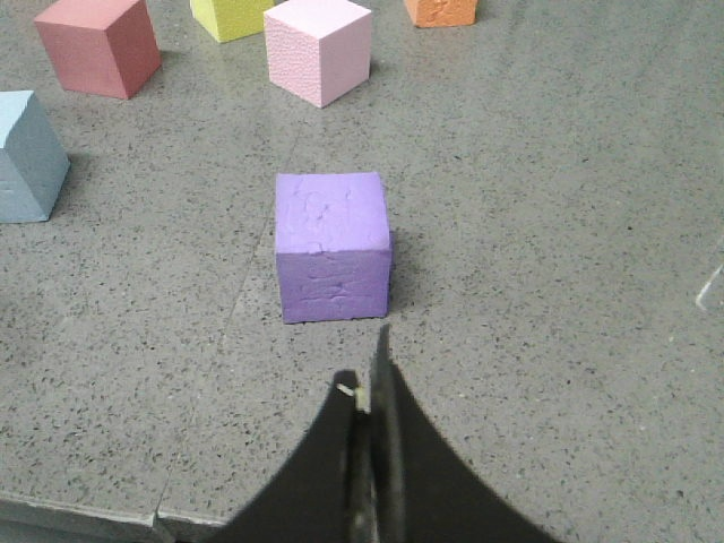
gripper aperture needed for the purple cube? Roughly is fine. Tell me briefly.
The purple cube has a width of 57 mm.

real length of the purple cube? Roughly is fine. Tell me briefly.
The length of the purple cube is about 80 mm.

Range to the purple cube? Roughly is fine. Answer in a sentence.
The purple cube has a depth from the camera of 282 mm.

